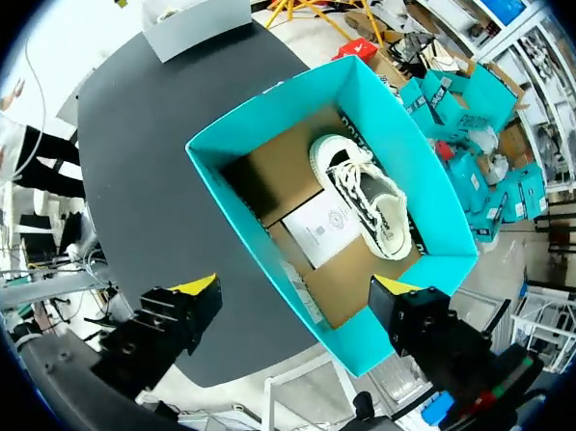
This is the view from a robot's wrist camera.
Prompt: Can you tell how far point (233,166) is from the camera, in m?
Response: Approx. 0.369 m

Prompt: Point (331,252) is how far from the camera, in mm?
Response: Approx. 377 mm

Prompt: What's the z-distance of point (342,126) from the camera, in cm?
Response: Approx. 37.7 cm

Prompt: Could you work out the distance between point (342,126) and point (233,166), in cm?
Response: Approx. 23.5 cm

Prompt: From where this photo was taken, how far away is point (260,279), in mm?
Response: Approx. 368 mm

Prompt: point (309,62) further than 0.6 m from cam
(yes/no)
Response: Yes

